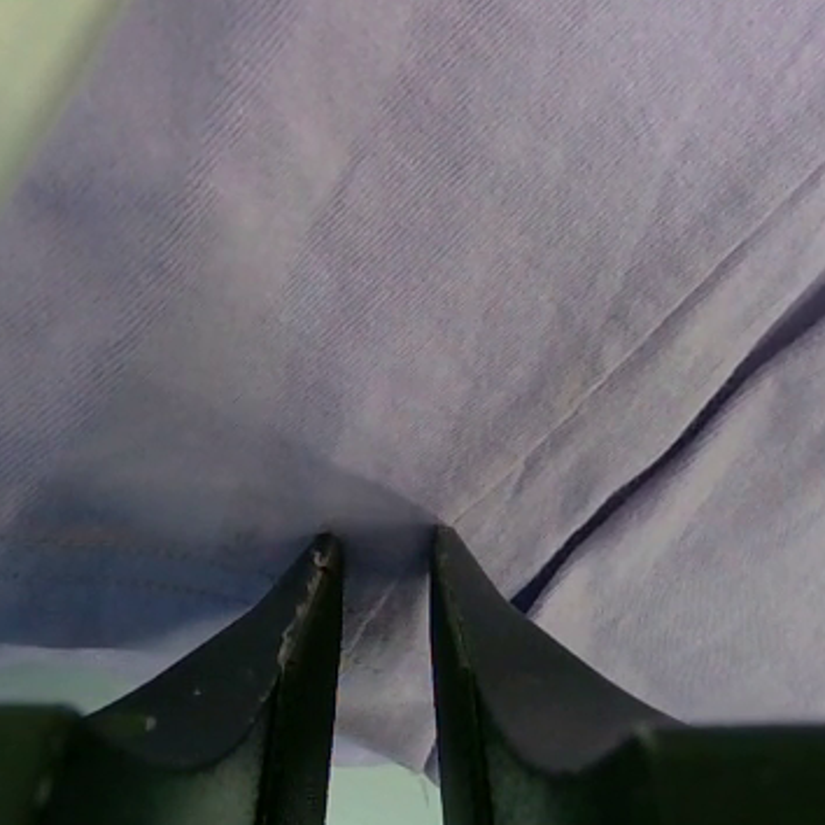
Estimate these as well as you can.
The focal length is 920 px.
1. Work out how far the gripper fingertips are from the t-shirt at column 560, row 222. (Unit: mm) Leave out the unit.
60
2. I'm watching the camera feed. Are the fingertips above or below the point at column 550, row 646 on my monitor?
above
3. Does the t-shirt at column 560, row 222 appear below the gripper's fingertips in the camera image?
no
